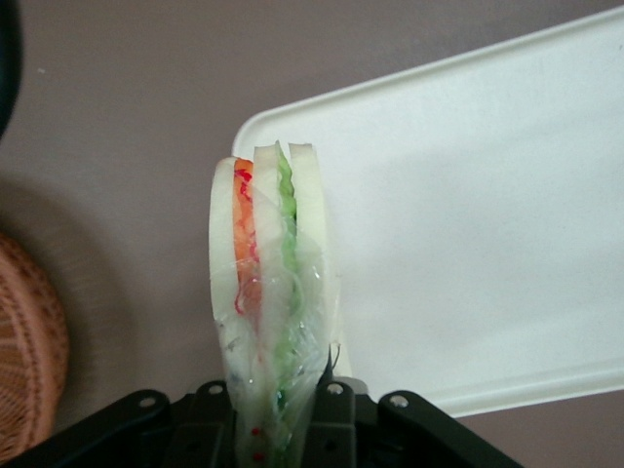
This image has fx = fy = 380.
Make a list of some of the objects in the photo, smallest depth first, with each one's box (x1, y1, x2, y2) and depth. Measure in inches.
brown wicker basket: [0, 234, 68, 463]; 10.6 in
white tray: [233, 8, 624, 415]; 11.1 in

